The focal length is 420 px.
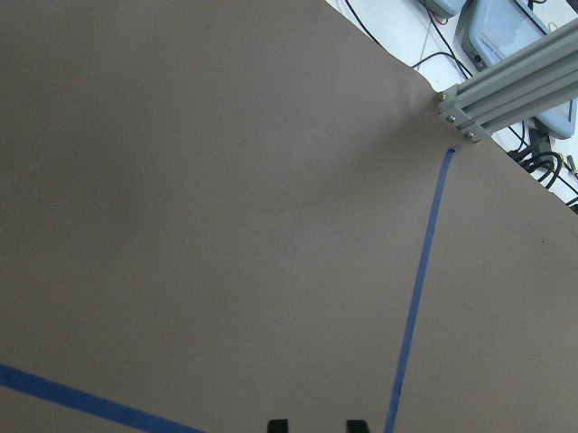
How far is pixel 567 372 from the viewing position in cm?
49.2

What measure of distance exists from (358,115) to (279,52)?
0.094 metres

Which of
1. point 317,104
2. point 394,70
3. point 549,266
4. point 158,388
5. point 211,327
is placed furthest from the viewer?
point 549,266

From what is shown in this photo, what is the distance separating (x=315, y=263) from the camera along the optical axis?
1.118 ft

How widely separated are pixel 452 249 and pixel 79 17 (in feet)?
1.258

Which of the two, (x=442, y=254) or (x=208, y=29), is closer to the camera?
(x=208, y=29)

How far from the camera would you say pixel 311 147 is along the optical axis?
36.7 centimetres

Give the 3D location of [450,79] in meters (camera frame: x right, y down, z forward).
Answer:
(0.259, -0.225, 0.677)

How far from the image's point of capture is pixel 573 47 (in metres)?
0.346

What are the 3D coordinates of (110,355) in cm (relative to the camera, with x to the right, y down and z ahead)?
(-10.8, 8.3, 25.3)

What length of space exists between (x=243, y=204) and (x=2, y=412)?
0.629 ft

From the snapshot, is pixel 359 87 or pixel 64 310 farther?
pixel 359 87

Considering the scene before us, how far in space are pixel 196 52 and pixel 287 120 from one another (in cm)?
9.0

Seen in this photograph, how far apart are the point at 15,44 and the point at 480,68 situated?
0.688 metres

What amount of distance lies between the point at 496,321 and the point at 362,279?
183mm

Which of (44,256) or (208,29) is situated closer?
(44,256)

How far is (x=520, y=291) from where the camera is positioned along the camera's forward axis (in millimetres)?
476

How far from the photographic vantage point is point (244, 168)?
0.329m

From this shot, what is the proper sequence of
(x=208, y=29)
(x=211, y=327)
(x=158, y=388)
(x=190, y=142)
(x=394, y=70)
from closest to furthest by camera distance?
(x=158, y=388) → (x=211, y=327) → (x=190, y=142) → (x=208, y=29) → (x=394, y=70)

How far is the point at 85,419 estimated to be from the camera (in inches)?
9.42

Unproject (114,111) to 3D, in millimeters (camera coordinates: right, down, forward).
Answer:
(-120, -74, 287)

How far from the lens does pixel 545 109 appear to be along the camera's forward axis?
406mm

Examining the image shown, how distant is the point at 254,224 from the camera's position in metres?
0.322
